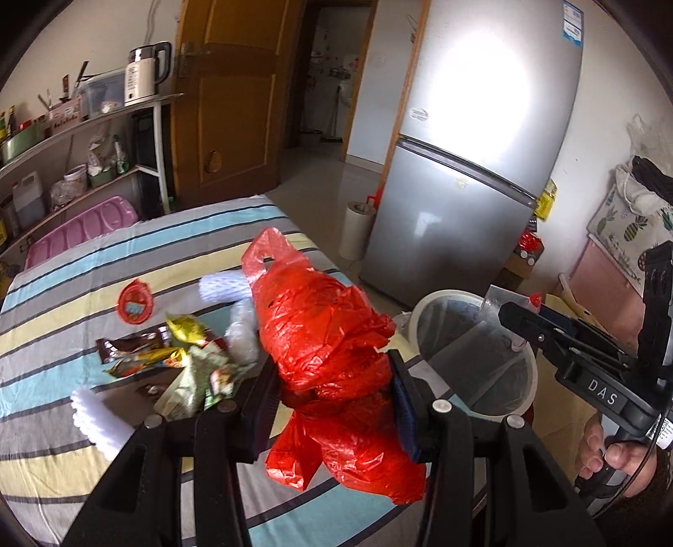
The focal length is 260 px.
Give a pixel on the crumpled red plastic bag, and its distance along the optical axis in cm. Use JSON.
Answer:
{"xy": [324, 333], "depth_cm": 8.7}

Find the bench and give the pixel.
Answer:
[63, 295]

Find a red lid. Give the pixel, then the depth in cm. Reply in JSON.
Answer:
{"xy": [134, 301], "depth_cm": 21.0}

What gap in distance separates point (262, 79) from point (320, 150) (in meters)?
1.798

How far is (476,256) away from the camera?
2.436ft

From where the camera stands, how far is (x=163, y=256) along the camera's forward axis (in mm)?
302

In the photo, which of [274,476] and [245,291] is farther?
[245,291]

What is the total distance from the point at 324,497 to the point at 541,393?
2.113 feet

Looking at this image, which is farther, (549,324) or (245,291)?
(245,291)

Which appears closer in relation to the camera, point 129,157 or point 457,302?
point 457,302

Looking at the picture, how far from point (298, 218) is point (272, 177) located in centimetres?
44.3

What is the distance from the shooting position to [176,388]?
16.6 centimetres

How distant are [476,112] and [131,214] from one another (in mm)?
1147

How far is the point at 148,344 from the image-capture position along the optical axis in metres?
0.192

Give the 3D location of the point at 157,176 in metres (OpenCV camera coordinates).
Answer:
(-0.785, -0.502, 0.880)

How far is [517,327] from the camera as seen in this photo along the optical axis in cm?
13.8

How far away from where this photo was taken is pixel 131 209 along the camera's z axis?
0.708 meters

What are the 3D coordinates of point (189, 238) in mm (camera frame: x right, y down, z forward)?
(-213, -76, 338)

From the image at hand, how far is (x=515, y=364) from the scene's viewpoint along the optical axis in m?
0.351

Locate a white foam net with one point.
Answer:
[223,288]

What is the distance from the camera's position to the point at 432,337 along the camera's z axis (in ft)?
1.514
